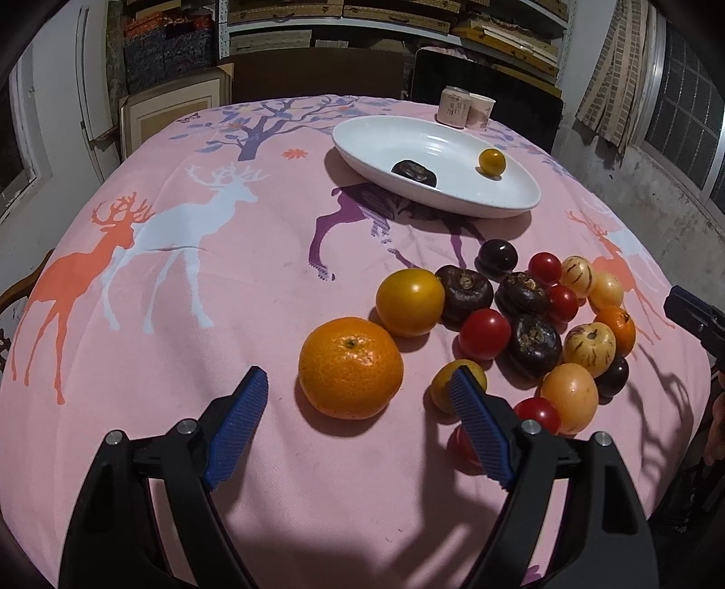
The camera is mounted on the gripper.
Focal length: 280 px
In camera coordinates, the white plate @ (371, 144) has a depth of 32.3 centimetres.
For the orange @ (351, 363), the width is 4.5 centimetres.
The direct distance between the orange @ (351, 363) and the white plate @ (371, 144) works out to 31.3 centimetres.
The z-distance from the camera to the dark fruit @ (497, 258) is 19.3 centimetres.
